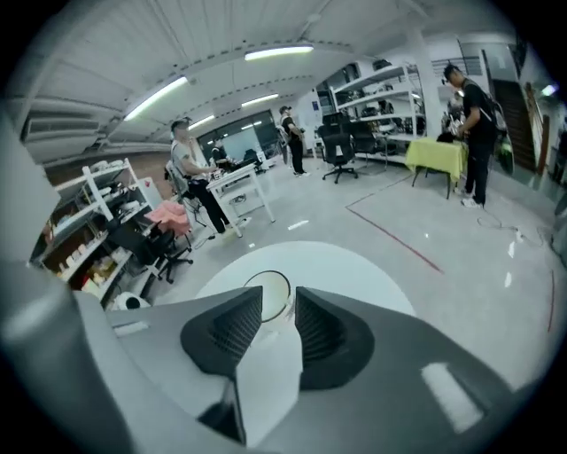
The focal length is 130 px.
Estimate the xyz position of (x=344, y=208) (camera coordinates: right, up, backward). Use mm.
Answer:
(777, 186, -1577)

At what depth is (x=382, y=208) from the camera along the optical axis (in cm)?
134.0

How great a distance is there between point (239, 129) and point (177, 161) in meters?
4.547

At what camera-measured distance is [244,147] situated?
16.084 ft

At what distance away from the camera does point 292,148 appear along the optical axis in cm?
279.9

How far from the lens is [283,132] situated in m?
2.583

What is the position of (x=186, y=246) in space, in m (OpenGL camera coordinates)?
(-1.652, -0.403, -2.044)

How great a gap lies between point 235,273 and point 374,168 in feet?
9.901

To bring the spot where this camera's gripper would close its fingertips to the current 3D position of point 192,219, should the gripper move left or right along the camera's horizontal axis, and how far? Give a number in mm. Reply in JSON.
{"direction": "left", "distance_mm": 1077}

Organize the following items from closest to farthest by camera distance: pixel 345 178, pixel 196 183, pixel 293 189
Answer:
pixel 196 183 < pixel 345 178 < pixel 293 189

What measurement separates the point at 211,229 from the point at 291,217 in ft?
5.033

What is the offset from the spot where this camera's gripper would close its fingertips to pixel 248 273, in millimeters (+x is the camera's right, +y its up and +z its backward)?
(-85, -86, -251)

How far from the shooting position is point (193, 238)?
225.0 cm

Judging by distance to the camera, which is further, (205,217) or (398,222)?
(205,217)

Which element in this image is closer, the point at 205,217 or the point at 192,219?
the point at 192,219

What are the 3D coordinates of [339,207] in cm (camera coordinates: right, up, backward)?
(74.0, 20.2, -162.7)

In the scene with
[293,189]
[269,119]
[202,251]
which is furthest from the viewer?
[269,119]

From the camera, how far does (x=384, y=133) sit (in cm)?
192.6

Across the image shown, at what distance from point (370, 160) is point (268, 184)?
8.453 ft

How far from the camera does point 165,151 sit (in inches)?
147.68

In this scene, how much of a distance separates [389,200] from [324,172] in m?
1.764

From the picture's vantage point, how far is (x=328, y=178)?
2513 mm

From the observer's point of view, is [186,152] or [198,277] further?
[198,277]

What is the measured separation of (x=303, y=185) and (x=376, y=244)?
1862 millimetres

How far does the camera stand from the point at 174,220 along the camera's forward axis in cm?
190.4

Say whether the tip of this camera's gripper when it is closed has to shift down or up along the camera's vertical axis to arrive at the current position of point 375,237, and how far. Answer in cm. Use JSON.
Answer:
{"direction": "down", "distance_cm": 7.0}

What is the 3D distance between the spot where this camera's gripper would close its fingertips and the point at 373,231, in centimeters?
136.8
